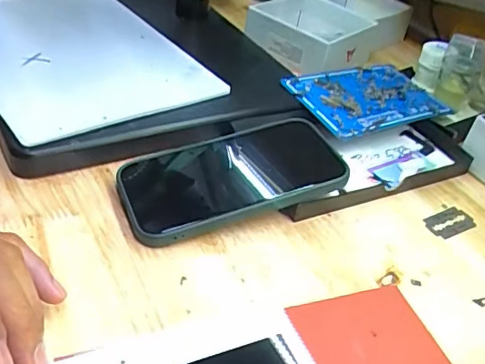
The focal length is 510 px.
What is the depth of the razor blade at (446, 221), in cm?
36.8
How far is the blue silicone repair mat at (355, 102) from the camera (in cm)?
45.9
